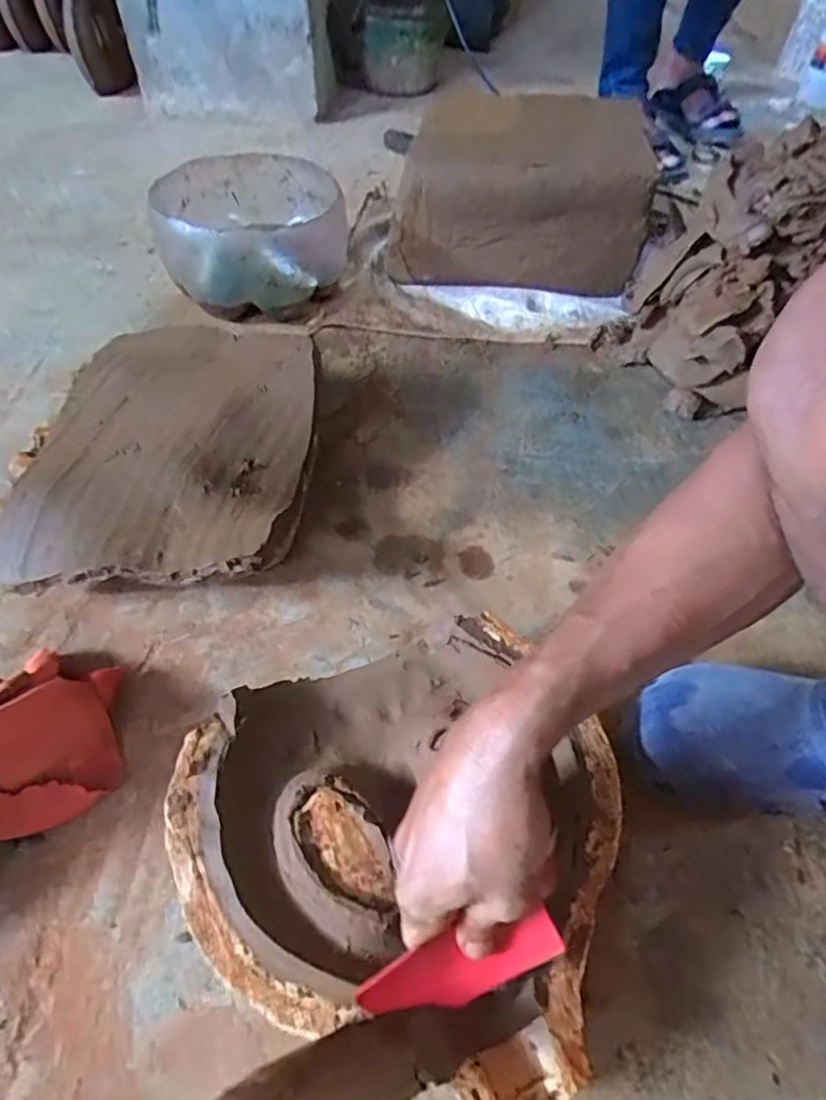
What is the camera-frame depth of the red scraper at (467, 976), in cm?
34.3
